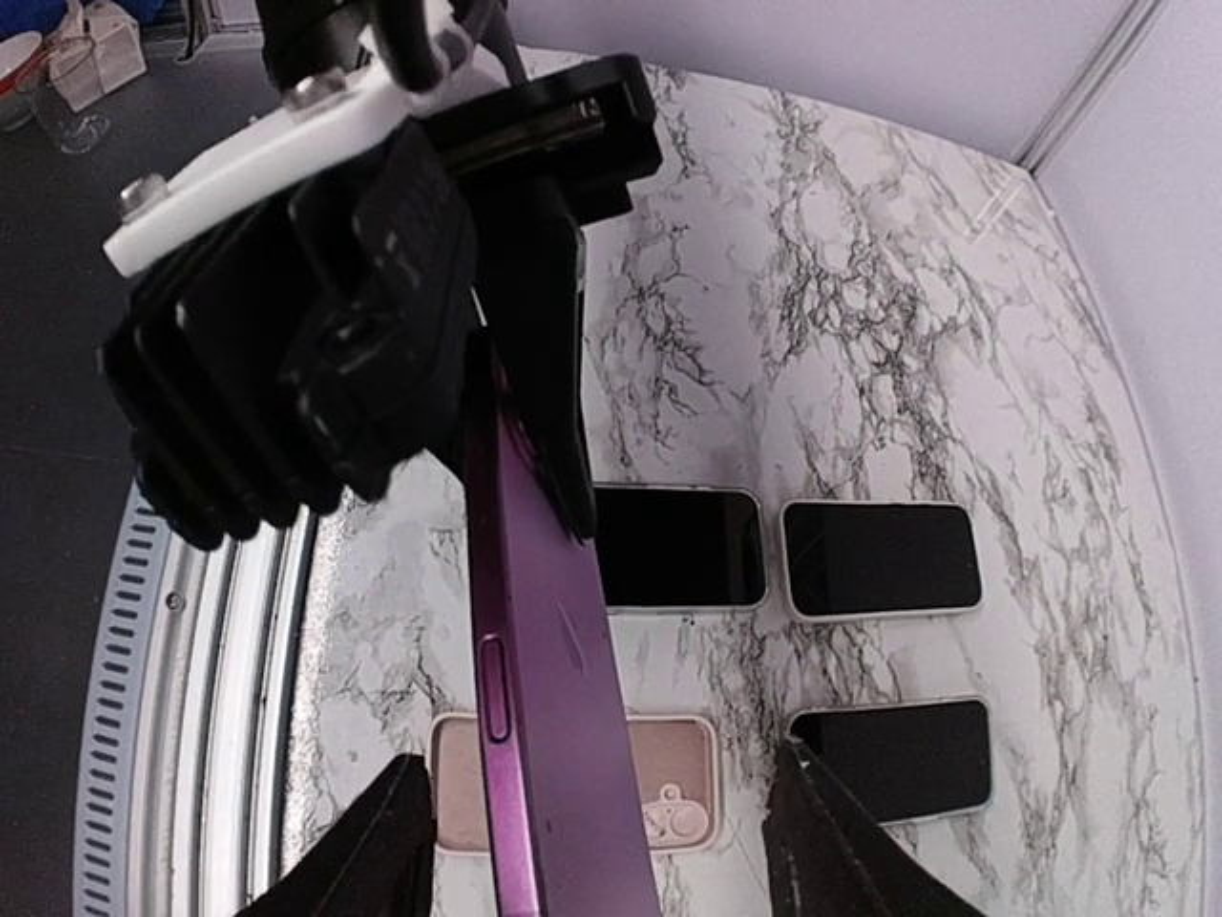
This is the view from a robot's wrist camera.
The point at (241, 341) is 31.1 centimeters above the table.
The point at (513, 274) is 25.7 centimeters above the table.
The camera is 35.6 centimeters above the table.
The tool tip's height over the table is 25.0 centimeters.
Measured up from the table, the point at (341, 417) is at 31.0 centimeters.
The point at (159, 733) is 0.0 centimeters above the table.
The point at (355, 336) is 31.3 centimeters above the table.
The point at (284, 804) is 0.0 centimeters above the table.
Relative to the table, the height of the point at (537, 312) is 25.2 centimeters.
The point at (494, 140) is 27.7 centimeters above the table.
